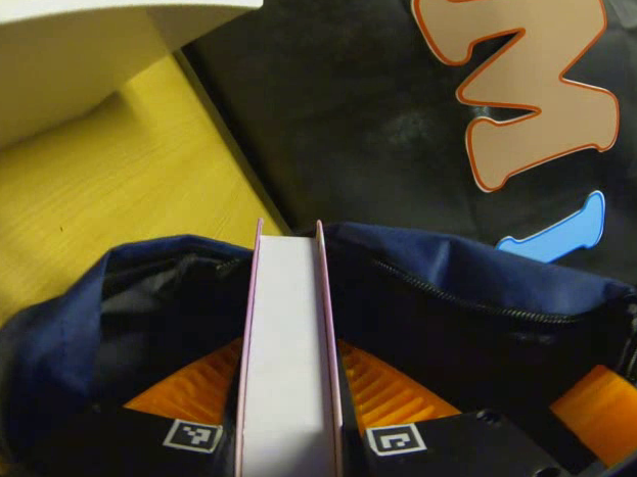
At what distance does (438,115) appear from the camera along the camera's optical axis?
15.03 inches

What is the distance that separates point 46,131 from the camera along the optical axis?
0.586 feet

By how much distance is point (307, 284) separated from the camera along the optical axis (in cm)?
14.1

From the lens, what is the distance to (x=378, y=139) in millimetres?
423

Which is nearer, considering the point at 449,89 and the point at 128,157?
the point at 128,157

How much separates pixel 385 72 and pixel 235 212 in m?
0.299

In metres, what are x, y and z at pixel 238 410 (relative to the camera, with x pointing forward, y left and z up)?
(0.092, 0.024, -0.065)

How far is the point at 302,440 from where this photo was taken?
0.287ft

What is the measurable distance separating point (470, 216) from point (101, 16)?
0.530 meters

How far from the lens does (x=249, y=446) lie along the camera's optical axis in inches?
3.30

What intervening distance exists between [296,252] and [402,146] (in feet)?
1.090

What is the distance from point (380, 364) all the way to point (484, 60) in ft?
1.318

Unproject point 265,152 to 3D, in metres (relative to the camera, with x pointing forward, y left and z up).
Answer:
(0.470, 0.079, 0.145)

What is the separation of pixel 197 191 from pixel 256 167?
5.54 inches

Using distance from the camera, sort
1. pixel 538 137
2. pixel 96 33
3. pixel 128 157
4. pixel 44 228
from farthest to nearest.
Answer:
pixel 538 137 > pixel 128 157 > pixel 44 228 > pixel 96 33

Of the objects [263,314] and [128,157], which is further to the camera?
[128,157]

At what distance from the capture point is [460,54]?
12.37 inches

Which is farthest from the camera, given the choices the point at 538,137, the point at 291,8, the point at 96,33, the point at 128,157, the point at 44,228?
the point at 538,137

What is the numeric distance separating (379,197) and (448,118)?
0.556 ft

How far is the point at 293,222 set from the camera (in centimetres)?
55.3

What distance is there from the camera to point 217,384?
0.345ft

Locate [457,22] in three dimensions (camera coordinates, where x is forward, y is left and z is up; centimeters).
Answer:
(28.4, -17.4, 28.1)
